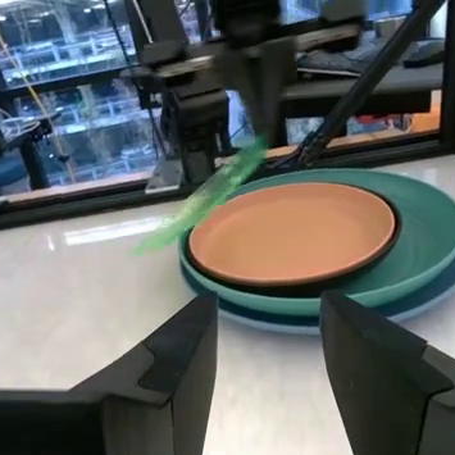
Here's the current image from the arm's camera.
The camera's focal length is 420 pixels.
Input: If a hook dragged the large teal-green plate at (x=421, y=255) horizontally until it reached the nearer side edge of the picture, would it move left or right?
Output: Right
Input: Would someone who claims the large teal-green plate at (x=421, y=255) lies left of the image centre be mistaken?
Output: Yes
